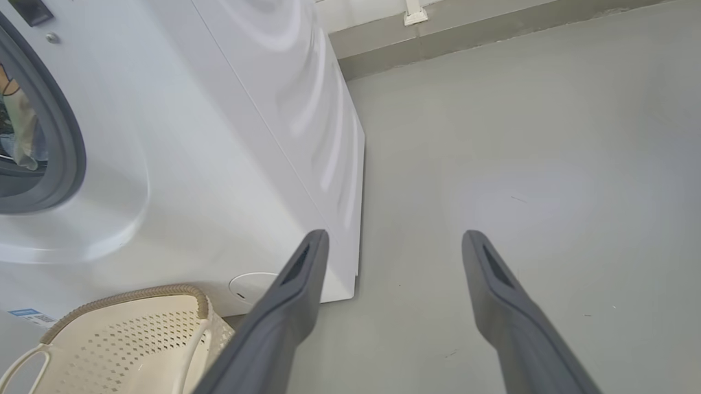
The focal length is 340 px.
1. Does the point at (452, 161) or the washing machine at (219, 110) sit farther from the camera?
point at (452, 161)
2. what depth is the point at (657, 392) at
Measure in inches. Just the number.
11.0
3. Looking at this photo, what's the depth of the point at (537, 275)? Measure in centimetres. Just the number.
40.0
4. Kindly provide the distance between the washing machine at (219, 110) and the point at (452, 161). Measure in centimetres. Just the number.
44.4
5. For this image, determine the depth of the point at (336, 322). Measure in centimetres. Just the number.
47.0
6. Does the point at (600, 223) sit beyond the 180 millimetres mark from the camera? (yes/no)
yes
